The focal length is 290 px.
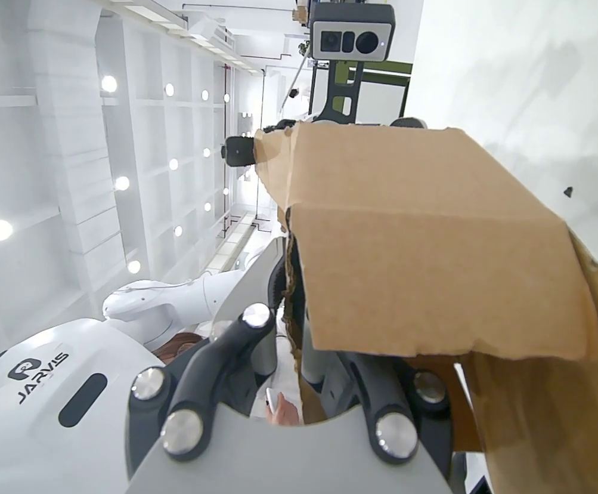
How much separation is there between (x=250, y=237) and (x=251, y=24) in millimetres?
3995

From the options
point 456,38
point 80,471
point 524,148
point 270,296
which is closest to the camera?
point 270,296

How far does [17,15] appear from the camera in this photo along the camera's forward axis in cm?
285.1

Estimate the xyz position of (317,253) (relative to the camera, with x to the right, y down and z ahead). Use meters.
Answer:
(0.004, 0.002, 0.072)

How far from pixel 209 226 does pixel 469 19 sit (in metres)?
6.610

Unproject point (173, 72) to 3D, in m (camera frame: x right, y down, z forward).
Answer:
(-2.300, -3.163, 4.924)

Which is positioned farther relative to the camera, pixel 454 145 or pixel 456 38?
pixel 456 38

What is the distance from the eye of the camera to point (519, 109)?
0.829 feet

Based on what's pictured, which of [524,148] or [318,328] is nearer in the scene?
[318,328]

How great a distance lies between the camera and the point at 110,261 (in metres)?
4.257

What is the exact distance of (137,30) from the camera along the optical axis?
13.380ft

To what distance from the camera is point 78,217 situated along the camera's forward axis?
12.279 feet

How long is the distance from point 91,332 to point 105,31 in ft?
17.634

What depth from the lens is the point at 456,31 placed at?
0.380 meters

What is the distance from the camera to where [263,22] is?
14.076 feet

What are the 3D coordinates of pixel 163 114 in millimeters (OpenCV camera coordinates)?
(-2394, -2329, 4835)

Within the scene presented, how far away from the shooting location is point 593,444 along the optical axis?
0.063 metres

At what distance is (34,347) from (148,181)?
4.993 meters

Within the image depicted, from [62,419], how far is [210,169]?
6.648 m

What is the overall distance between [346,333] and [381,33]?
24.3 centimetres

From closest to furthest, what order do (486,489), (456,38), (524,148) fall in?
1. (524,148)
2. (456,38)
3. (486,489)

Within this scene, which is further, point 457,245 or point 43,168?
point 43,168

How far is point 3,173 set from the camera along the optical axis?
3.054 meters
